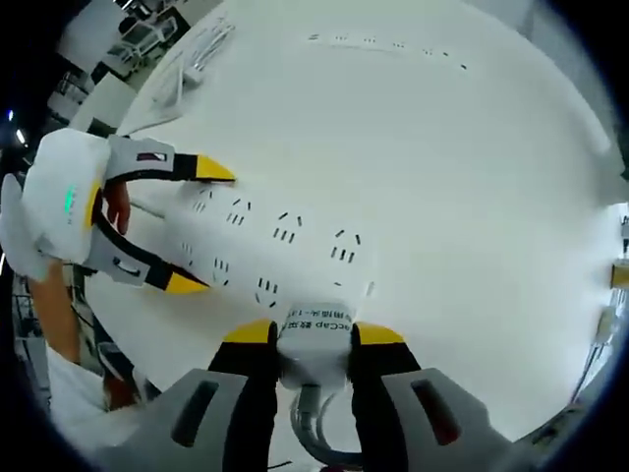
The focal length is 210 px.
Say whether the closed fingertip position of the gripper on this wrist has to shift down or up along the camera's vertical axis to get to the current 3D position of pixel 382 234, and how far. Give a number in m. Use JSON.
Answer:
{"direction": "up", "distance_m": 0.056}

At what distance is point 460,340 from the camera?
0.139m

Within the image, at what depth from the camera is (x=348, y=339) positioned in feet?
0.275

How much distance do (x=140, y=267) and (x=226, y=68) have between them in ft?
0.994

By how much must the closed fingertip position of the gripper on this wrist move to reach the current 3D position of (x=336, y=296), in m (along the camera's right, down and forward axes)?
(0.004, -0.013, 0.013)

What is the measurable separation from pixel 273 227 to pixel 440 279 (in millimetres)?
144

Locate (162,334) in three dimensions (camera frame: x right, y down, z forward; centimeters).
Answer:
(-19.8, 13.0, 19.4)

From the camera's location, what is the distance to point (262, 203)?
160mm

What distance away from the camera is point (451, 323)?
14.3 centimetres

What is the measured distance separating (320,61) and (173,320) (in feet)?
1.199

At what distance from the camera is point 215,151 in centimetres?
20.2

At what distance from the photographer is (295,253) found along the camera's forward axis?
0.481 feet

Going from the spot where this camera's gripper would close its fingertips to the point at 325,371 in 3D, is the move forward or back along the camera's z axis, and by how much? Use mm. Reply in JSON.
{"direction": "back", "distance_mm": 48}

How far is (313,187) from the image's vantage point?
177 mm

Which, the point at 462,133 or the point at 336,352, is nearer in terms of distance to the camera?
the point at 336,352

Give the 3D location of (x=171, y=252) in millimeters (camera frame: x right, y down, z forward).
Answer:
(-144, 17, 173)

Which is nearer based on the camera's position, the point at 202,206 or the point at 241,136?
the point at 202,206

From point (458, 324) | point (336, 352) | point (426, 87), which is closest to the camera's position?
point (336, 352)

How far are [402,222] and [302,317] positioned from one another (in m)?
0.114

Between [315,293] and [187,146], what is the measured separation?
0.237 m

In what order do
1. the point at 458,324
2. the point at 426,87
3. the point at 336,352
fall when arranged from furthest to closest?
the point at 426,87 → the point at 458,324 → the point at 336,352

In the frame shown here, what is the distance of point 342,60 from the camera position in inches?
7.41

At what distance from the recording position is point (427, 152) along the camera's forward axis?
16.2cm

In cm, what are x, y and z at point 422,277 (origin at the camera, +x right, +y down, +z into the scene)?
(9.0, 3.5, 15.4)

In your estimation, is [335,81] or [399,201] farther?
[335,81]

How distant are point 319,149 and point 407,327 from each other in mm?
176

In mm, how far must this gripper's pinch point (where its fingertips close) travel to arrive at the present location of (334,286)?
24
